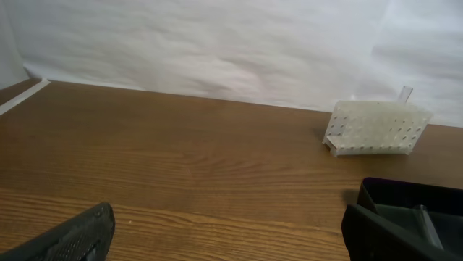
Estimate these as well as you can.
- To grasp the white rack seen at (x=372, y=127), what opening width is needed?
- approximately 10.2 centimeters
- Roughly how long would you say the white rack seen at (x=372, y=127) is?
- approximately 17.7 centimeters
